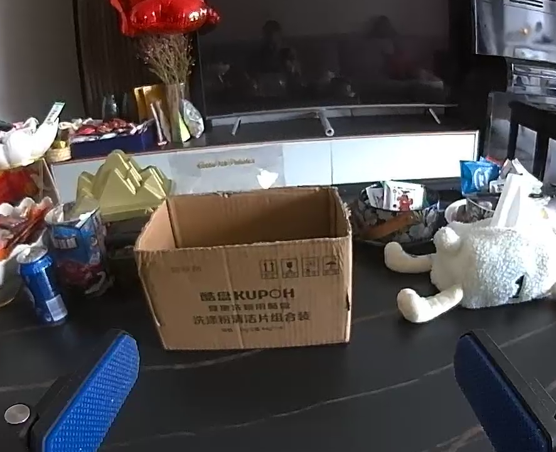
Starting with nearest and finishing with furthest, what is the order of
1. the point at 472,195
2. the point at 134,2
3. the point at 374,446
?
the point at 374,446, the point at 472,195, the point at 134,2

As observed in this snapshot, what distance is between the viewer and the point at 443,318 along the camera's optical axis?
47.4 centimetres

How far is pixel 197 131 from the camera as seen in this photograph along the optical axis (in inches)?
67.25

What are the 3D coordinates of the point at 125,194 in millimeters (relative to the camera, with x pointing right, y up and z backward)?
(-270, 53, -645)

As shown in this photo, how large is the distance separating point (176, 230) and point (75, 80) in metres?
3.758

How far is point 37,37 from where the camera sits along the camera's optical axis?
8.681 ft

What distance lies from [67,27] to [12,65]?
1007 mm

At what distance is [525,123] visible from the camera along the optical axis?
175.5 cm

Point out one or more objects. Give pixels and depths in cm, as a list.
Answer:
- blue can (43, 290): 48.5 cm
- blue snack tin (79, 249): 54.0 cm
- white plush sheep (498, 268): 44.4 cm
- black table (291, 444): 33.3 cm
- open cardboard box (253, 268): 40.0 cm
- gold mountain-shaped box (125, 186): 64.5 cm

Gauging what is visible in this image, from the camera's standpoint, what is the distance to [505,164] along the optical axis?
64.6 centimetres

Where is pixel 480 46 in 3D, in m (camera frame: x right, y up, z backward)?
(0.928, 0.827, -1.470)

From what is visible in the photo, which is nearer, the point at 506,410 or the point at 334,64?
the point at 506,410

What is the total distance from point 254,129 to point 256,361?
4.615ft

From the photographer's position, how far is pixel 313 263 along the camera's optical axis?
1.301 ft

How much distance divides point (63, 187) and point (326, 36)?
140.2cm

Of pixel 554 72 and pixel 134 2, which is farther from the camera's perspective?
pixel 134 2

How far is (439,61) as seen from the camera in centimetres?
163.8

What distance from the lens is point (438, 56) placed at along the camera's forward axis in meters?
1.624
